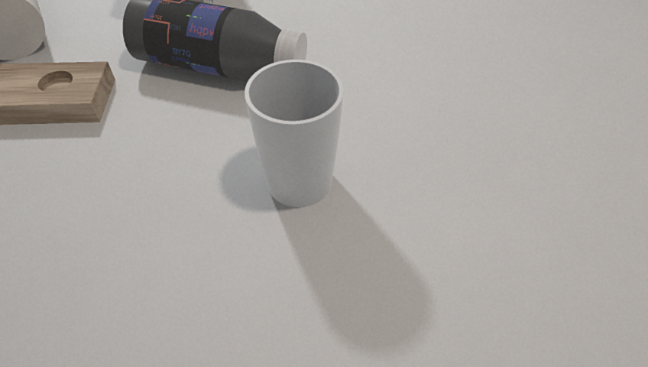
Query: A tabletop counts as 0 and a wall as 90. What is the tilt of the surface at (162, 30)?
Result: about 52 degrees
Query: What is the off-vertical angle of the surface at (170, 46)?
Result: about 15 degrees
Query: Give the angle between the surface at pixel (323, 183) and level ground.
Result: about 85 degrees
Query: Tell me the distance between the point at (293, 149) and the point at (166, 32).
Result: about 5.8 in
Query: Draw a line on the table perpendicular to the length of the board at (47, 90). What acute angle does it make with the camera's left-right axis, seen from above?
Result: about 88 degrees
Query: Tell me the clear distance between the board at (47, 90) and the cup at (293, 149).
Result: about 4.7 in
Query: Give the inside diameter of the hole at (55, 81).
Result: about 0.8 in
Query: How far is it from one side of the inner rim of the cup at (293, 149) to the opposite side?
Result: about 1.7 in
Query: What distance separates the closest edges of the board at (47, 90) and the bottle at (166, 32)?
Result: about 0.6 in
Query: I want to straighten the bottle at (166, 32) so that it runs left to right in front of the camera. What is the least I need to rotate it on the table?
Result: about 16 degrees
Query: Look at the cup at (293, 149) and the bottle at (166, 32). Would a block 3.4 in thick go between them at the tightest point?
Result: no
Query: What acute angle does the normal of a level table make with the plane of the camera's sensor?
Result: about 51 degrees
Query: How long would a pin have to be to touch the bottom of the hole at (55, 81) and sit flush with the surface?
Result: about 0.2 in
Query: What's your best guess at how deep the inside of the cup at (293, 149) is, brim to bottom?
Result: about 2.4 in
